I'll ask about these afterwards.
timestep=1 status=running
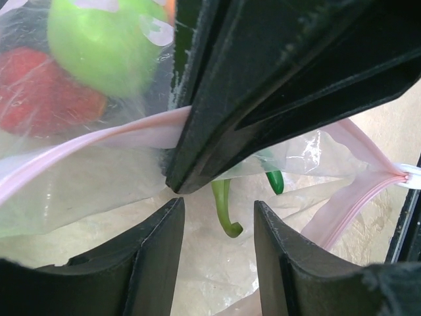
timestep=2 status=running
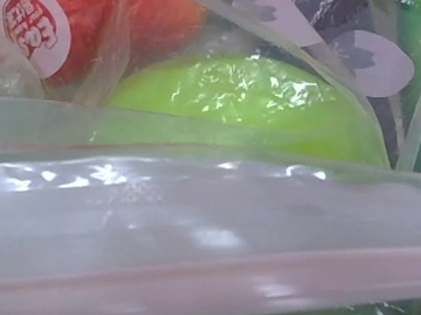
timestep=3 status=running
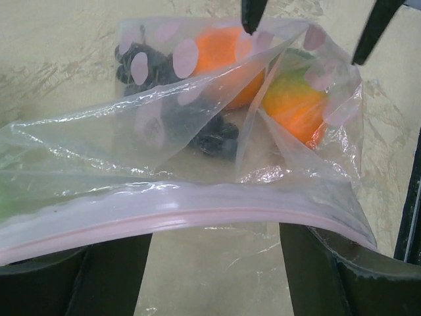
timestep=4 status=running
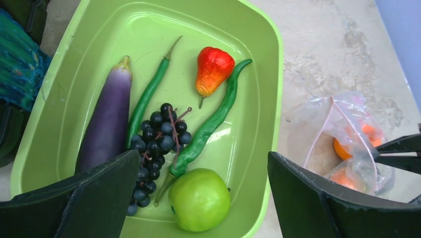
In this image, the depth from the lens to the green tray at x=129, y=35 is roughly 33.5 cm.
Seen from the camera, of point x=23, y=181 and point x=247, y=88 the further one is point x=247, y=88.
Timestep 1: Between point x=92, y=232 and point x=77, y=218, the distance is 1.5 cm.
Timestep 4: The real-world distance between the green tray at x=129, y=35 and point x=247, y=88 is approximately 21.5 cm.
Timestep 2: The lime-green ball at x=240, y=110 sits 12.2 cm from the camera.
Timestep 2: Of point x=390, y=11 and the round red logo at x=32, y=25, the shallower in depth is the round red logo at x=32, y=25.
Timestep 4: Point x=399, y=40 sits 62.3 cm from the camera.
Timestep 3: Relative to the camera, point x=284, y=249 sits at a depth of 12.8 cm.
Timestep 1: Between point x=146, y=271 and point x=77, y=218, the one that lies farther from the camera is point x=77, y=218.
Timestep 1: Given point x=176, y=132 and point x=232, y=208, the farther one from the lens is point x=232, y=208.
